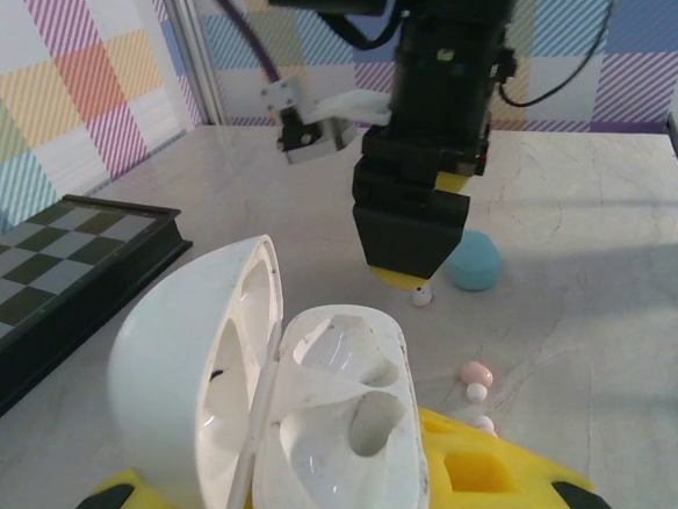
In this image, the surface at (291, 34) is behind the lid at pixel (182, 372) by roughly sixty-nine centimetres.
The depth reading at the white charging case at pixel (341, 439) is six centimetres.
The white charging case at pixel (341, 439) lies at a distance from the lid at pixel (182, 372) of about two centimetres.
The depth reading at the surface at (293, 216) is fifty-one centimetres.
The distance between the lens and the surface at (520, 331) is thirty-three centimetres.
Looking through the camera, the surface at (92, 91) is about sixty-five centimetres away.
